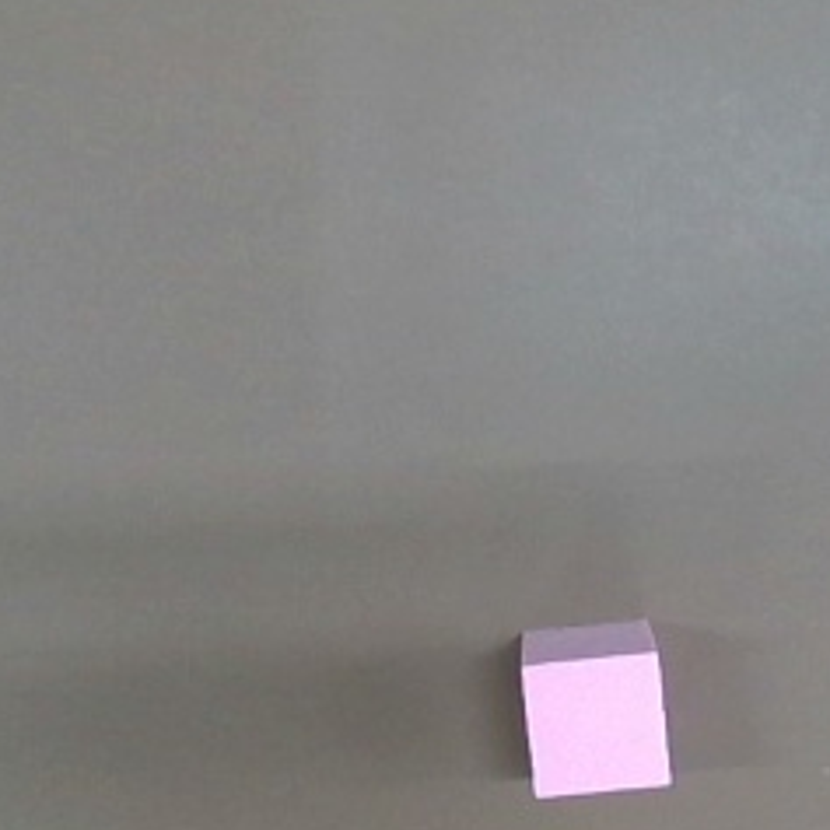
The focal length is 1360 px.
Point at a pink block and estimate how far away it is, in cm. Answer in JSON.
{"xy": [597, 674], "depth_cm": 59.2}
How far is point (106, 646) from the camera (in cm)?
65.2
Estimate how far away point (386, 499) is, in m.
0.644
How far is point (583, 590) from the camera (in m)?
0.646
